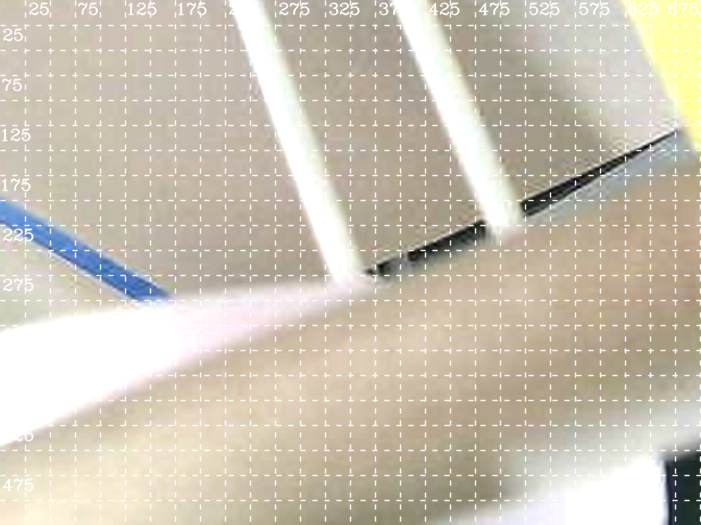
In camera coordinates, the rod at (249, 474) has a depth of 2.6 inches.
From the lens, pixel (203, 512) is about 2.6 inches away.
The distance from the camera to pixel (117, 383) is 3.7 inches.
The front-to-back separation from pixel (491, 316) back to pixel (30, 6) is 8.6 inches.
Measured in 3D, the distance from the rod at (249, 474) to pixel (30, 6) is 9.3 inches.
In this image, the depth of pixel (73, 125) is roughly 12.8 inches.
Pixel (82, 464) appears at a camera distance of 2.7 inches.
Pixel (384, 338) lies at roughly 2.5 inches from the camera.
